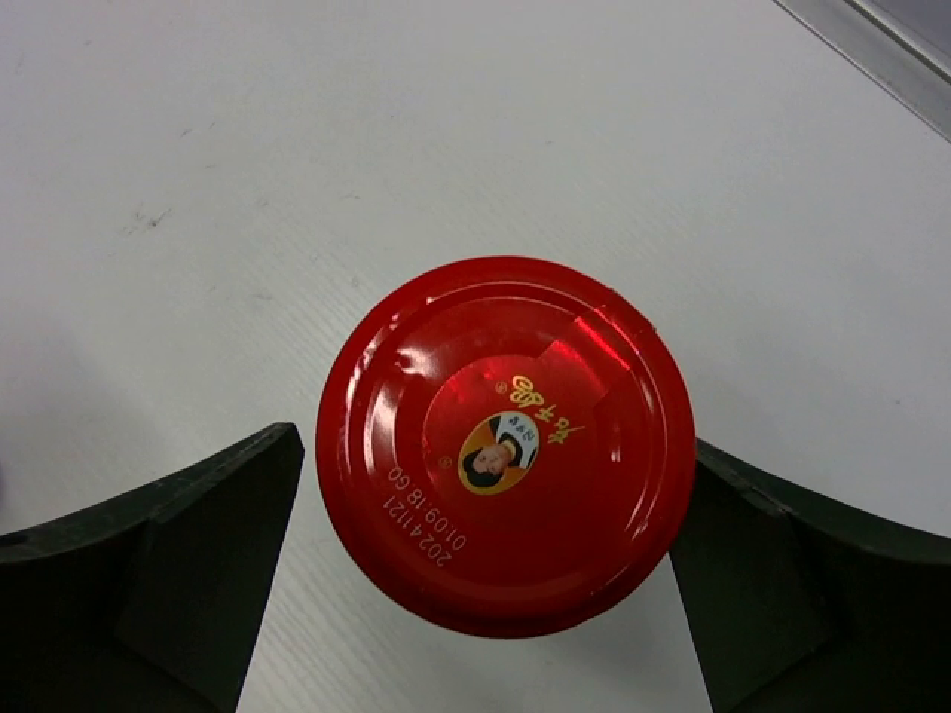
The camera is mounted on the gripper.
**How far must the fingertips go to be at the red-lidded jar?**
5.0 centimetres

